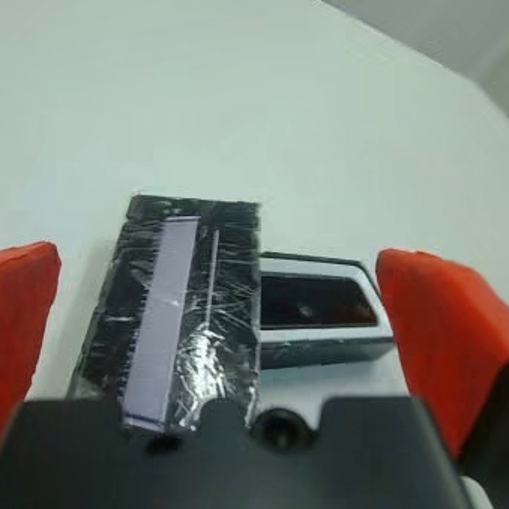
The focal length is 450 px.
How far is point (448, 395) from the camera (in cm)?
8.9
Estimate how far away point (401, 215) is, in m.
0.401
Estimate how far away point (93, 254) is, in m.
0.200
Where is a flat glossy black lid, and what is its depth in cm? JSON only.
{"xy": [177, 310], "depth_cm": 15.1}
